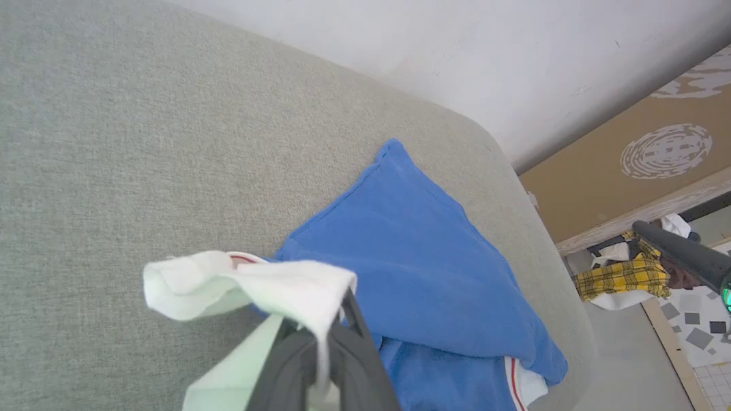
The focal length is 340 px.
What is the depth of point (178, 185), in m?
0.219
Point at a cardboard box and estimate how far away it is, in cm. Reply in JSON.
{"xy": [684, 147], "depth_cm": 76.7}
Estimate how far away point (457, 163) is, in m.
0.454
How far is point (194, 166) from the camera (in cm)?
23.2
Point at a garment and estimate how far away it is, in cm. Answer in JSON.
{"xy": [639, 273], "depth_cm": 128.7}
